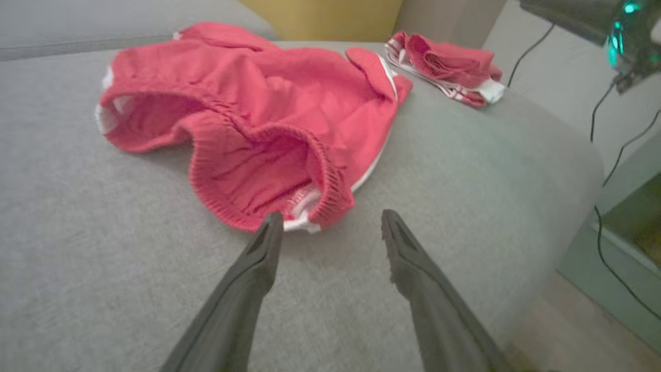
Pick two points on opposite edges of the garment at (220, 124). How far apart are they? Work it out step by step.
Actual size ≈ 18.0 cm
Opposite edges: (98, 103), (380, 153)
Apparent size = √((380 - 98)² + (153 - 103)²) = 286 px
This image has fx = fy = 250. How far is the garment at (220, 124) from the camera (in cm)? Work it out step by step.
Distance from the camera = focal length · actual size / apparent size = 250 · 18.0 / 286 = 15.7 cm
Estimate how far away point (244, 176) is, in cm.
15.4
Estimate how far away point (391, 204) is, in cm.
19.2
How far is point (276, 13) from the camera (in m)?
0.644
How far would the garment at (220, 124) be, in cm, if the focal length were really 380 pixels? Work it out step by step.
Distance from the camera = focal length · actual size / apparent size = 380 · 18.0 / 286 = 23.9 cm
